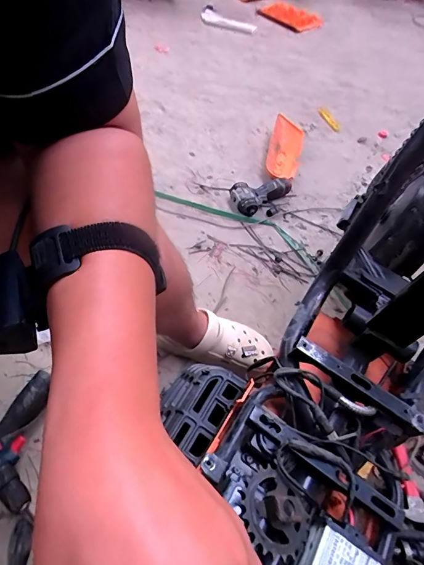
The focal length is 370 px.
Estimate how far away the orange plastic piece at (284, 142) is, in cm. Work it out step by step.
Edge pixels: (286, 117), (272, 177)
Physical size ≈ 20.6 cm
Apparent size = √((286 − 272)² + (177 − 117)²) = 62 px
Distance from the camera = focal length × physical size ÷ apparent size = 370 × 20.6 ÷ 62 = 122.9 cm
